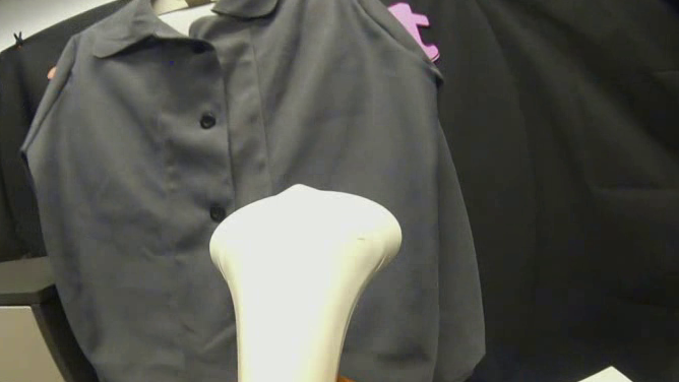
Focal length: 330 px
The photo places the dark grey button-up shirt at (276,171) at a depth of 29.4 cm.
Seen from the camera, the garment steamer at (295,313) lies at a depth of 11.1 cm.
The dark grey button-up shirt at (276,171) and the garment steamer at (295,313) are 20.0 cm apart.
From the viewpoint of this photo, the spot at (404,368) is 26.8 cm away.
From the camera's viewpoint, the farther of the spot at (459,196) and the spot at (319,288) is the spot at (459,196).
